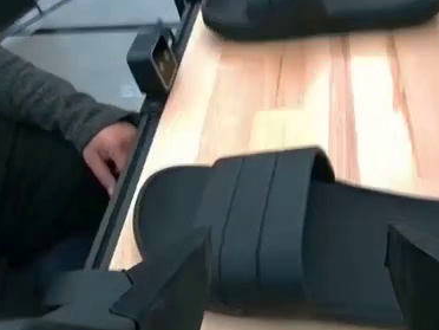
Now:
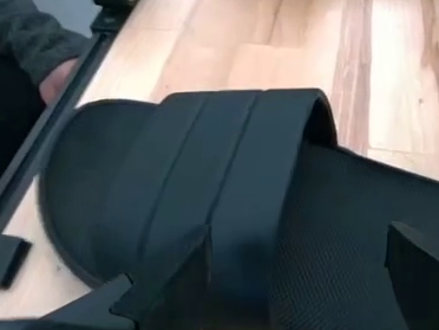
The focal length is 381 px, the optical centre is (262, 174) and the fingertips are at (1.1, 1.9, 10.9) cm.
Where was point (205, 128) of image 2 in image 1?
[246, 182]
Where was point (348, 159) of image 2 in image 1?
[345, 188]
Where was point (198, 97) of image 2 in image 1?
[238, 160]
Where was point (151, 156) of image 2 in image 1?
[215, 205]
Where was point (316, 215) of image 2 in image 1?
[327, 228]
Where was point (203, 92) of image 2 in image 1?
[240, 156]
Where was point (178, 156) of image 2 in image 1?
[233, 202]
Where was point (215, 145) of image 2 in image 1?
[255, 192]
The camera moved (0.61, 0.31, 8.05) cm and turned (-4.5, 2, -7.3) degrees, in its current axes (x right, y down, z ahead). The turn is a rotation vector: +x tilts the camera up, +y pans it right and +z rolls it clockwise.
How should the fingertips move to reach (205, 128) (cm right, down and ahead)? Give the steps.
Same point in image 1: (246, 182)
Lens distortion: small
Corrected for the turn = (246, 182) rotated by (4.5, -2, 7.3) degrees = (234, 149)
Parallax in x = 234 − 205 = 29 px
Pixels from centre = 234 − 262 = -28 px
Depth = (focal length × move right − pixels from centre × move ahead) / parallax = (381 × 0.61 − (-28) × 8.05) / 29 = (232.41 − (-225.4)) / 29 = 457.81 / 29 = 15.8 cm
Right of the camera = (x − centre x) × depth / focal length = (205 − 262) × 15.8 / 381 = -2.4 cm
Down from the camera = (y − centre y) × depth / focal length = (128 − 174) × 15.8 / 381 = -1.9 cm
Offset = (right, down, depth) − fingertips = (-2.4, -1.9, 15.8) − (1.1, 1.9, 10.9) = (-3.5, -3.8, 4.9) cm
Between the fingers? no
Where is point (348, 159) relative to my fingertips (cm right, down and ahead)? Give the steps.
Same point in image 1: (345, 188)
Lens distortion: small
Corrected for the turn = (345, 188) rotated by (4.5, -2, 7.3) degrees = (331, 168)
Parallax in x = 331 − 348 = -17 px
Pixels from centre = 331 − 262 = 69 px
Depth = (focal length × move right − pixels from centre × move ahead) / parallax = (381 × 0.61 − 69 × 8.05) / (-17) = (232.41 − 555.45) / (-17) = -323.04 / (-17) = 19.0 cm
Right of the camera = (x − centre x) × depth / focal length = (348 − 262) × 19.0 / 381 = 4.3 cm
Down from the camera = (y − centre y) × depth / focal length = (159 − 174) × 19.0 / 381 = -0.7 cm
Offset = (right, down, depth) − fingertips = (4.3, -0.7, 19.0) − (1.1, 1.9, 10.9) = (3.2, -2.6, 8.1) cm
Between the fingers? no
